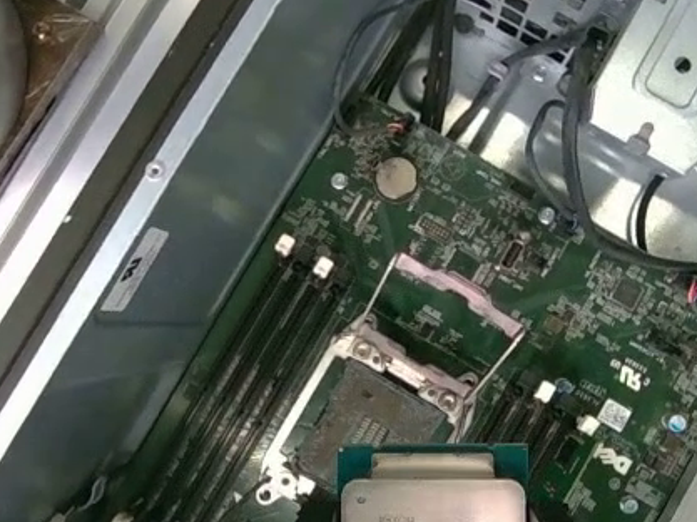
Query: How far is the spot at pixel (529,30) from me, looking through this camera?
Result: 31 cm
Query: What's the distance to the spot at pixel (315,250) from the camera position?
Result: 31 cm
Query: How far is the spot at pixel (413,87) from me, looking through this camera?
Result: 34 cm
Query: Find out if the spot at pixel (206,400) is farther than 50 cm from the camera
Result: no
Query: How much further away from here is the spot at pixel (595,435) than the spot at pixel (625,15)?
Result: 5 cm
